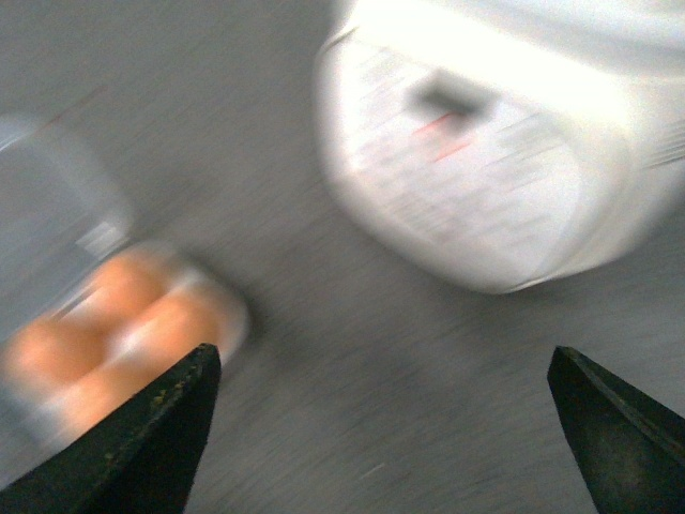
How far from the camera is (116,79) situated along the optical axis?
0.41 m

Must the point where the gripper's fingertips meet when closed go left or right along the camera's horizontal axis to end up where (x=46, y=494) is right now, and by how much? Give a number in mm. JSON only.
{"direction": "left", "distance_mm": 48}

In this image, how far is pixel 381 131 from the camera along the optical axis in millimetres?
225

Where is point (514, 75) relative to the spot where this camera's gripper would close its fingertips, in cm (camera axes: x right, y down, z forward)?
(5.7, -9.3, 5.9)

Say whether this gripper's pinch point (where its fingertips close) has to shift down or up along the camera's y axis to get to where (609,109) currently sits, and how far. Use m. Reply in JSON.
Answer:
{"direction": "up", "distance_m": 0.076}

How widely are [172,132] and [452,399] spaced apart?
0.31 m

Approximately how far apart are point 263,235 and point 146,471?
242 mm

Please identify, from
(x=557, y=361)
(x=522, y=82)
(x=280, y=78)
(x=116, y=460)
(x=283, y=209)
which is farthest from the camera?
(x=280, y=78)

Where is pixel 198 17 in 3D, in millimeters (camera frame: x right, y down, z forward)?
(-155, -262, 452)

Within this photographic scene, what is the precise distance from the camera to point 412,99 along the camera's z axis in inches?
7.82

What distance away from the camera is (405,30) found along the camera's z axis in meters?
0.17

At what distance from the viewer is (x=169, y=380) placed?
82mm

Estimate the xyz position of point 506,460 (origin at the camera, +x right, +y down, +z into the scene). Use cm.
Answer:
(8.5, 10.3, 21.8)

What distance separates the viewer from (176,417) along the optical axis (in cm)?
7.8

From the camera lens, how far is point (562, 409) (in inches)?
3.77

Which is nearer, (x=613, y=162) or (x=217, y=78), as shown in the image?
(x=613, y=162)

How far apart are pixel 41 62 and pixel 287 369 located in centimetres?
43.6

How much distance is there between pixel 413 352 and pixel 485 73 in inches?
6.10

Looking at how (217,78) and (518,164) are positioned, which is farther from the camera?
(217,78)

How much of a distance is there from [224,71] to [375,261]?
0.833ft

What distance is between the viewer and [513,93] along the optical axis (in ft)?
0.54

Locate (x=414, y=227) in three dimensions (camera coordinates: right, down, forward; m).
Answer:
(0.044, -0.021, 0.262)

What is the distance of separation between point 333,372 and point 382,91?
15.6 centimetres

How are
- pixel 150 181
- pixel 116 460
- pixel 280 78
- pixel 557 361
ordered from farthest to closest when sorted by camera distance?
pixel 280 78 → pixel 150 181 → pixel 557 361 → pixel 116 460

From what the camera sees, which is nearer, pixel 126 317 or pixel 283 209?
pixel 126 317

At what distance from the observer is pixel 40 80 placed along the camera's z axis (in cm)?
42.5

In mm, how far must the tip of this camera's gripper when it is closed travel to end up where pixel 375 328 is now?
164
